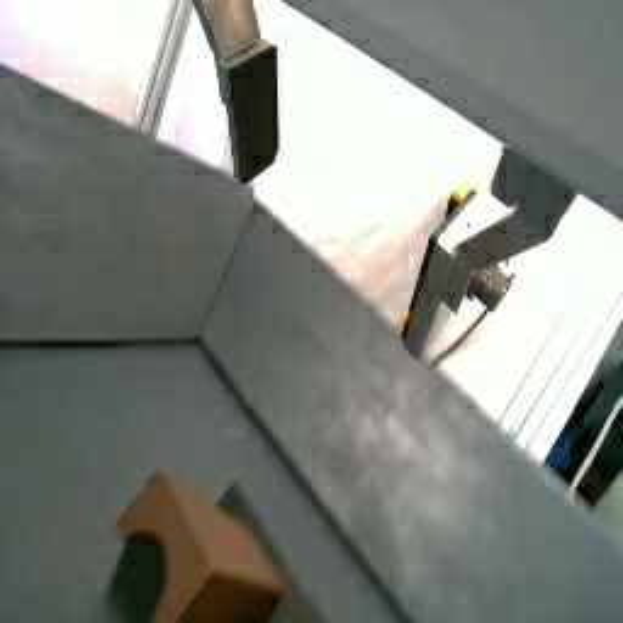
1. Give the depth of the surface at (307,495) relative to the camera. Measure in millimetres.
440 mm
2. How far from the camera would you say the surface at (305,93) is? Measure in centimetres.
70.9 cm
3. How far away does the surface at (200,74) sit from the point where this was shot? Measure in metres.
0.890 m
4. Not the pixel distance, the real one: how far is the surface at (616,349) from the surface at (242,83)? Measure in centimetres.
348.4 cm
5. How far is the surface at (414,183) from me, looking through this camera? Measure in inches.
23.7 in
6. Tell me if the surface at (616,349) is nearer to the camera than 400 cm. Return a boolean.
True
